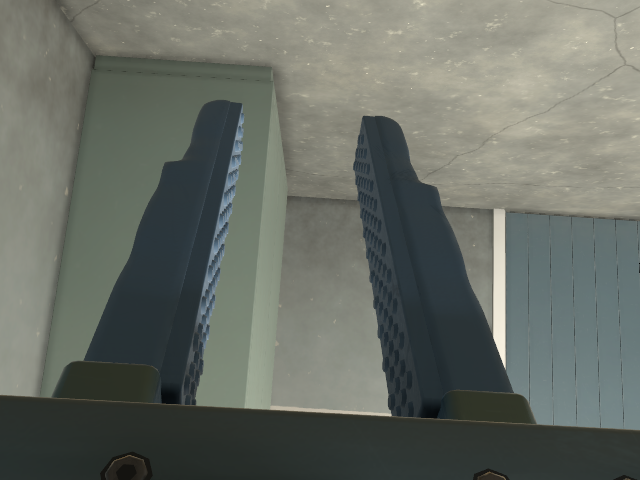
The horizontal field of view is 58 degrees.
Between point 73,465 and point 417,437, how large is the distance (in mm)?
35

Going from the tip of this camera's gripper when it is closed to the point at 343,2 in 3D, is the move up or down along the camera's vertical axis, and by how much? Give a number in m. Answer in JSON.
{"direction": "up", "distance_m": 0.447}

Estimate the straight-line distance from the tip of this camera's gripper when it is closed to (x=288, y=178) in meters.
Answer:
2.158

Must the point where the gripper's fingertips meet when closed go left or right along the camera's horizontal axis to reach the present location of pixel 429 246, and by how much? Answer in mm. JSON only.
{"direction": "right", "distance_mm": 27}

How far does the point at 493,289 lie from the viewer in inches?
97.17

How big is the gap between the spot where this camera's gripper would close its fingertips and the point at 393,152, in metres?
0.033

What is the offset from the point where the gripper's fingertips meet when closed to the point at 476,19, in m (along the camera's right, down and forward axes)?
(0.327, -0.423, 1.018)

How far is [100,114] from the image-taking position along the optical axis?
1393 millimetres

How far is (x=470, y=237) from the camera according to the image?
8.290 ft

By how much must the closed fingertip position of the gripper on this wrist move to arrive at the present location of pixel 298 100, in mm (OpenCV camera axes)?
(-54, -360, 1442)

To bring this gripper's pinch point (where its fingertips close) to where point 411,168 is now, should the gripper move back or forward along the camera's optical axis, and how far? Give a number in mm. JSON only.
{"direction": "back", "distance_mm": 26}

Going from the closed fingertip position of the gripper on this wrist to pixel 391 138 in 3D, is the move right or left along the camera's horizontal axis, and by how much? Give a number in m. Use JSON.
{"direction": "right", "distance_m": 0.024}

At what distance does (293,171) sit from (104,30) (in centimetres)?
100.7

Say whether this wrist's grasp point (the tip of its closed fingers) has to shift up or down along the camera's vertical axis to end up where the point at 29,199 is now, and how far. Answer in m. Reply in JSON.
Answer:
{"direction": "up", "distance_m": 0.052}

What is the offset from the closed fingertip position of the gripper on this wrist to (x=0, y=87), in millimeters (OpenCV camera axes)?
(-568, -244, 868)

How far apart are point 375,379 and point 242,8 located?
5.409ft

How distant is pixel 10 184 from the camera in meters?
1.088

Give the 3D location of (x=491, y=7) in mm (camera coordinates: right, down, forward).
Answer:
(340, -461, 1141)

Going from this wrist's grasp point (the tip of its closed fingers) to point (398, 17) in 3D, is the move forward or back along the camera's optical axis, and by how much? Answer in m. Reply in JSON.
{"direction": "forward", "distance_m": 1.028}

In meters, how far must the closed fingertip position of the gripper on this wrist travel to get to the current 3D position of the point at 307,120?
1.607
